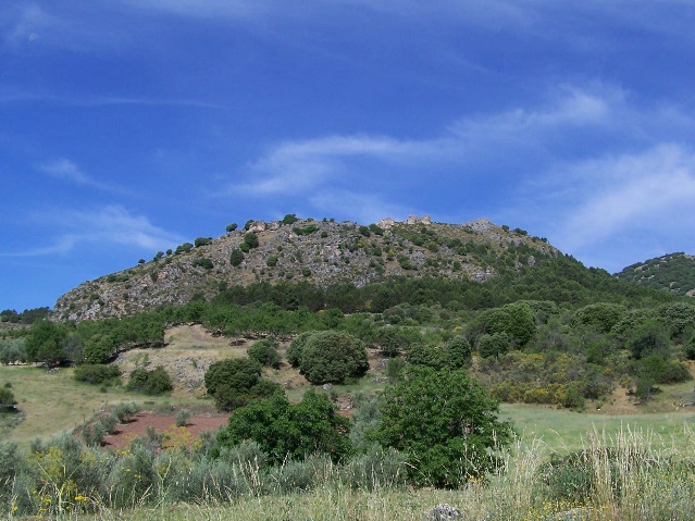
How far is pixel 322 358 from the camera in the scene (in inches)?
1910

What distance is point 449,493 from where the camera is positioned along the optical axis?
29.5ft

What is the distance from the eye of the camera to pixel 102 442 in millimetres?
30578

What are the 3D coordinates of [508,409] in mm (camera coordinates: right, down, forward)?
(8722, 8085, 36100)

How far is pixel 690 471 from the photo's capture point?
592 centimetres

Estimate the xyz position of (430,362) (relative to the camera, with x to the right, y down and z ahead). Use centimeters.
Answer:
(564, 698, 4556)

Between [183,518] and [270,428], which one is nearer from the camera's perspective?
[183,518]

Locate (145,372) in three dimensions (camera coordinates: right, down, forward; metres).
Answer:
(-14.81, 8.23, 49.43)

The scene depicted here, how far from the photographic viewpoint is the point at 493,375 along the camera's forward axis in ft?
144

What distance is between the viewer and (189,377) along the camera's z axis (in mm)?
49668

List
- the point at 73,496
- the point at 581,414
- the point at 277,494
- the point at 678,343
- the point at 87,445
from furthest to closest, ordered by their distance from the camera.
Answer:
the point at 678,343 > the point at 581,414 > the point at 87,445 > the point at 73,496 > the point at 277,494

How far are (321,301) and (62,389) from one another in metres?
33.3

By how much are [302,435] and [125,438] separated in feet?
56.6

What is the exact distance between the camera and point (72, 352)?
5458cm

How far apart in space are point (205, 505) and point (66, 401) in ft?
127

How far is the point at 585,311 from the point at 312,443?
4422cm

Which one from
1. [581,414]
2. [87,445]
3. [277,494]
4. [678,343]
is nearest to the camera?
[277,494]

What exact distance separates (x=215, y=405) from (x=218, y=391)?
1.46 meters

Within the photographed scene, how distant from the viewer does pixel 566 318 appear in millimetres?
57806

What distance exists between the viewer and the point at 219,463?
38.4 feet

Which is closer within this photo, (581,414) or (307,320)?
(581,414)

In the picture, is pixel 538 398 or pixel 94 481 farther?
pixel 538 398

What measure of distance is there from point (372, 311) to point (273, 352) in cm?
2229
